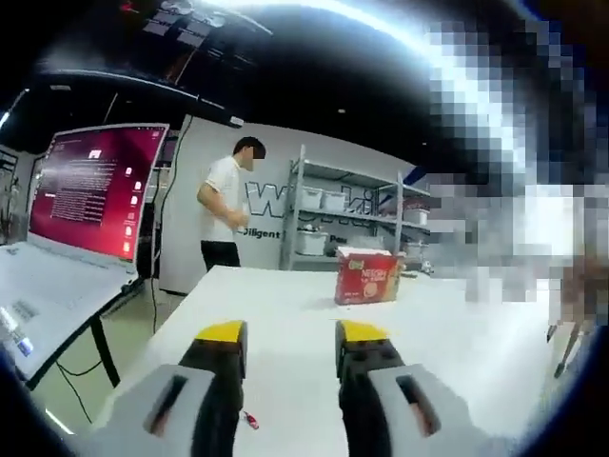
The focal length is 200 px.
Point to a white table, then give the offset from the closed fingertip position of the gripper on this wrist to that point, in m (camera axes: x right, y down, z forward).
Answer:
(286, 314), offset (-0.023, 0.173, 0.377)

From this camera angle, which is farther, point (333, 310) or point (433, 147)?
point (433, 147)

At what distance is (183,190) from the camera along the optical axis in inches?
90.35

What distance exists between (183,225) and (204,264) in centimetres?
58.5

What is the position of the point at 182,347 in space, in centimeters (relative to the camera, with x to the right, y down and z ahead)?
(-20.1, 20.5, 26.6)

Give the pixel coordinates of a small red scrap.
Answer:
(249, 419)

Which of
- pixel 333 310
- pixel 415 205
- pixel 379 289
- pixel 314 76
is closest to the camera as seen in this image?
pixel 333 310

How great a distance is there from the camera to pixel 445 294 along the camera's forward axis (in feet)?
2.230

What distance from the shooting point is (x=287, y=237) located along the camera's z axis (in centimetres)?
271.2

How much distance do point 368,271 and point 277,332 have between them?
361 millimetres

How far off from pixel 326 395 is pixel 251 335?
0.693ft

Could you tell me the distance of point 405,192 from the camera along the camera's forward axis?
9.646 feet

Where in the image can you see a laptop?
[66, 228]

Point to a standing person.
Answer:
(225, 217)

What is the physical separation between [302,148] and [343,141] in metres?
1.209

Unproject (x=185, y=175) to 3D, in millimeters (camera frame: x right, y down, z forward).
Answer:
(-1478, -727, 2292)

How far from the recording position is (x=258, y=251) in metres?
2.750

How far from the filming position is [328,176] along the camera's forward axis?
276.3 cm

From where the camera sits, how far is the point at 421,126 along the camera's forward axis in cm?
230.1

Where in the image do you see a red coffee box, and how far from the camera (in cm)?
(367, 279), 61.0 cm

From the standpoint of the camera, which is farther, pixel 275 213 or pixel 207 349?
pixel 275 213

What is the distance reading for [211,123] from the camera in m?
2.363
